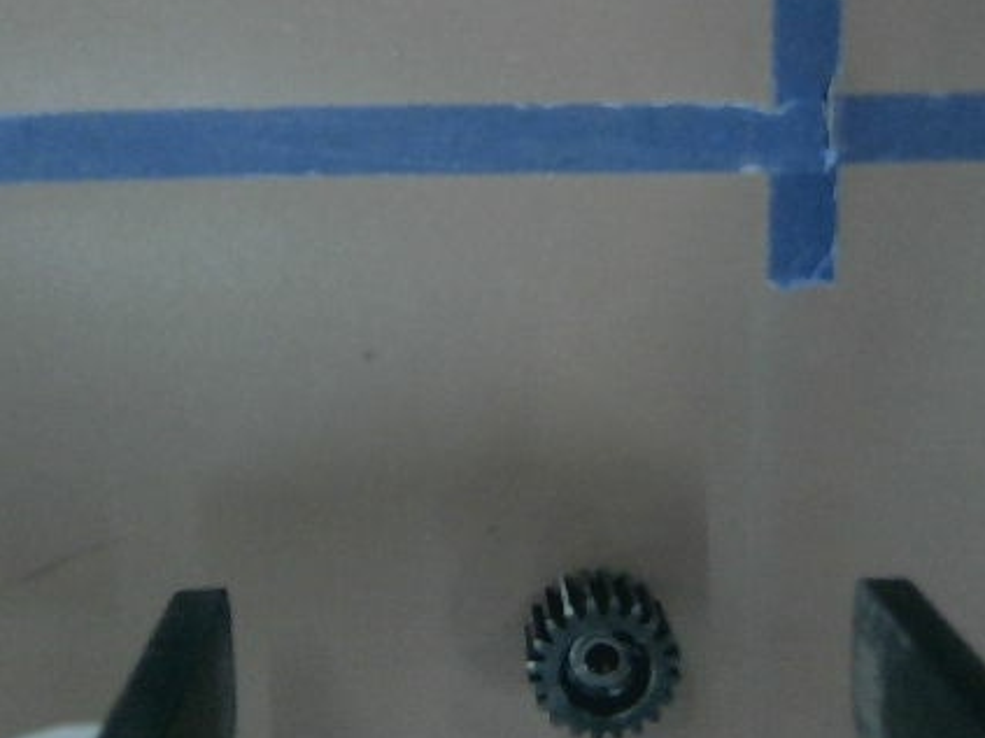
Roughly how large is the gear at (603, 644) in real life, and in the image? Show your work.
Physical size ≈ 2.3 cm
Edges: (603, 571), (603, 736)
Size in pixels = 736 − 571 = 165 px
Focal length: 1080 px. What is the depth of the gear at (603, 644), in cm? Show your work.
Distance from the camera = focal length × physical size ÷ size in pixels = 1080 × 2.3 ÷ 165 = 15.1 cm
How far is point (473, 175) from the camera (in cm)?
15.6
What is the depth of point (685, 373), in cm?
15.9
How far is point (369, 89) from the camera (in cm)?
15.4
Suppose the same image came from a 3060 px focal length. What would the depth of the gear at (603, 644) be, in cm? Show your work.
Distance from the camera = focal length × physical size ÷ size in pixels = 3060 × 2.3 ÷ 165 = 42.7 cm
